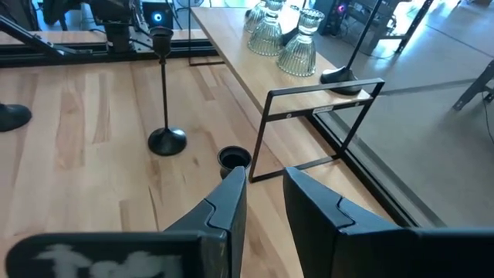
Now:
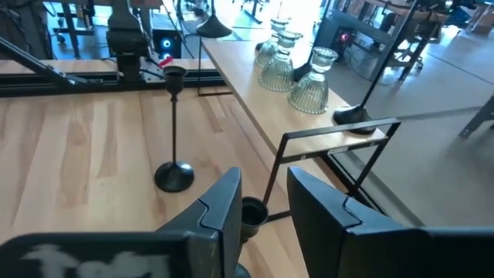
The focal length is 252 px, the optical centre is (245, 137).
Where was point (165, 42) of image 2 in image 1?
[156, 16]
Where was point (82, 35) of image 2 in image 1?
[68, 11]
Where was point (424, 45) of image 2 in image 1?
[422, 16]
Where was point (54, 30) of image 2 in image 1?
[38, 4]
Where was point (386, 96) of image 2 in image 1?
[382, 69]
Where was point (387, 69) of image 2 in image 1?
[384, 41]
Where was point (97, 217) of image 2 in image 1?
[94, 178]
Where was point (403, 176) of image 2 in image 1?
[395, 148]
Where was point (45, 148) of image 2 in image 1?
[40, 117]
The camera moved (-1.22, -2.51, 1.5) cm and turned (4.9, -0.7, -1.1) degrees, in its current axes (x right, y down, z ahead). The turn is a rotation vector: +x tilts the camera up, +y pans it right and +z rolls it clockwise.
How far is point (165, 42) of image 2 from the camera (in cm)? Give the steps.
Same point in image 1: (156, 16)
Lens distortion: small
Without the rotation = (156, 16) rotated by (-4.9, 0.7, 1.1) degrees = (165, 40)
Shift in y = 40 - 42 = -2 px, too small to triangulate
Estimated depth ≈ 206.6 cm
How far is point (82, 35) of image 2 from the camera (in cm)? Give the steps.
Same point in image 1: (68, 11)
Lens distortion: small
Without the rotation = (68, 11) rotated by (-4.9, 0.7, 1.1) degrees = (81, 35)
Shift in x = 81 - 82 = -1 px, too small to triangulate
Estimated depth ≈ 257.3 cm
